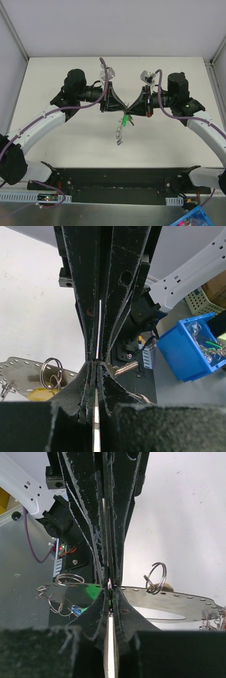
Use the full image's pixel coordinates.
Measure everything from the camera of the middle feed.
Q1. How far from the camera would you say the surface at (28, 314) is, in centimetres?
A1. 46.1 cm

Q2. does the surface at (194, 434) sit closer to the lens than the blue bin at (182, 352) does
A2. Yep

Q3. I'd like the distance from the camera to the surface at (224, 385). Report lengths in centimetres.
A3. 72.1 cm

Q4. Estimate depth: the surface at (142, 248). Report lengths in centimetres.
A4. 12.8 cm

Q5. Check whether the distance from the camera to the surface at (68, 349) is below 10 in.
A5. Nope

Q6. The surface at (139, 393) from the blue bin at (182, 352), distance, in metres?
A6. 0.165 m

